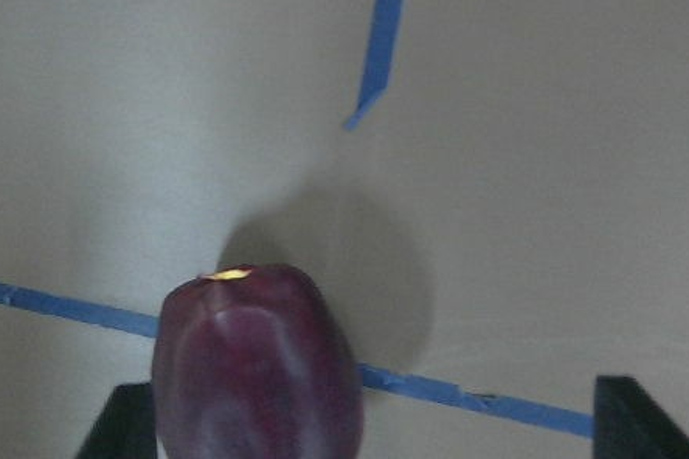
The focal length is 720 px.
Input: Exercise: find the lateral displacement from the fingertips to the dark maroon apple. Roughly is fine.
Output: 32 millimetres left or so.
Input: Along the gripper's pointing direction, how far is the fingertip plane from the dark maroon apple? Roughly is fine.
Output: 71 millimetres ahead.
